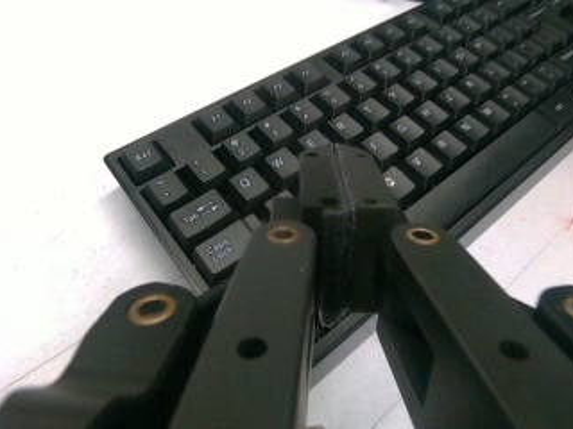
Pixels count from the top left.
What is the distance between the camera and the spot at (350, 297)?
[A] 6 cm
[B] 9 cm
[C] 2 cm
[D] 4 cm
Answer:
B
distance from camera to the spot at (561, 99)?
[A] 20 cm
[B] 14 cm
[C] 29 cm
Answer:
A
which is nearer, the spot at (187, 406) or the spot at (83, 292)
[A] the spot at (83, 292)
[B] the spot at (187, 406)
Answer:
B
